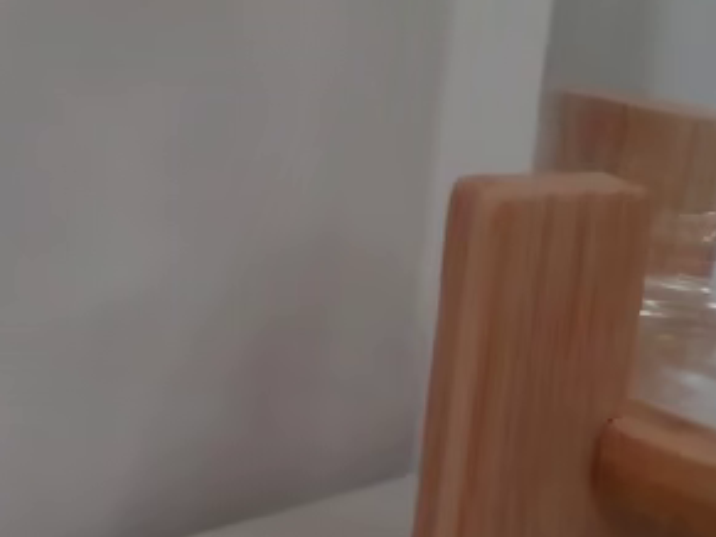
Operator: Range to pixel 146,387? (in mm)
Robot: Approximately 430 millimeters.
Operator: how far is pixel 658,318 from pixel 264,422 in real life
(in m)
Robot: About 0.222 meters apart.
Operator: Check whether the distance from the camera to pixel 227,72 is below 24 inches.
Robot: yes
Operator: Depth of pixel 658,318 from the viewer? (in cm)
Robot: 26.6 centimeters.
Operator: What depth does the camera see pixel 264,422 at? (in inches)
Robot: 18.4 inches.
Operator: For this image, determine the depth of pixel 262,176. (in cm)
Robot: It's 43.9 centimeters away.
